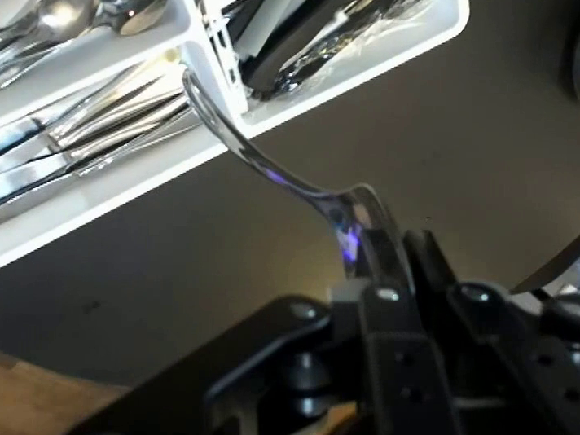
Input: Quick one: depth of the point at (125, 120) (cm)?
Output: 47.3 cm
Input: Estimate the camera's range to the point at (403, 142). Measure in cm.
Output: 61.9 cm
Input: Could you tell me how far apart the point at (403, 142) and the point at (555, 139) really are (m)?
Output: 0.233 m
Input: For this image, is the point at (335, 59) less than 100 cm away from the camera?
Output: yep
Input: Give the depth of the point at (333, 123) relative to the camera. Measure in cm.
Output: 56.8 cm
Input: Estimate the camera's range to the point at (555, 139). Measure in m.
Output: 0.726 m
